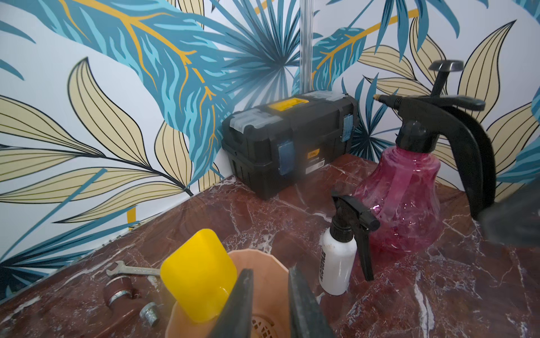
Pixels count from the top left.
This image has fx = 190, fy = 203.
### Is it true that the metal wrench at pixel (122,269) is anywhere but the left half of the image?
no

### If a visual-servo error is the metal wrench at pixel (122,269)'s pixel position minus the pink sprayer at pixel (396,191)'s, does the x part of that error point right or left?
left

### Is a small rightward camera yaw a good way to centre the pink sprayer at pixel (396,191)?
yes

